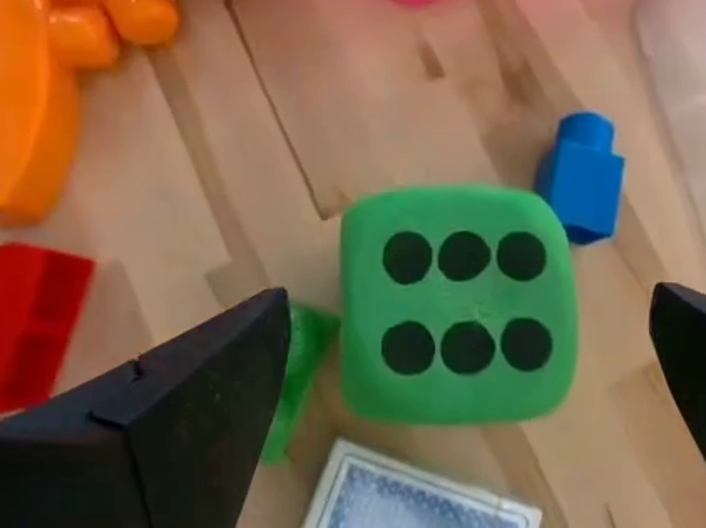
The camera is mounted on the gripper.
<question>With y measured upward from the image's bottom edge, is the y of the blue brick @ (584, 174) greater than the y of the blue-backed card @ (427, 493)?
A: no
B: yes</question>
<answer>B</answer>
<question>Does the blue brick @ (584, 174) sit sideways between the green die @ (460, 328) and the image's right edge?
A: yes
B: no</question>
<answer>A</answer>
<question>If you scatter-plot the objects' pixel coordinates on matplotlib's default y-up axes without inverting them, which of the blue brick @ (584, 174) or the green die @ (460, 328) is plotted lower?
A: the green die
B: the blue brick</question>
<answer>B</answer>
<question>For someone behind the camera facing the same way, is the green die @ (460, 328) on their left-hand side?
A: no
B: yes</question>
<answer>A</answer>
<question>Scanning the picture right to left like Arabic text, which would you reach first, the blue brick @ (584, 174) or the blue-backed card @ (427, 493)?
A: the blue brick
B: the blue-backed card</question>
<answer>A</answer>
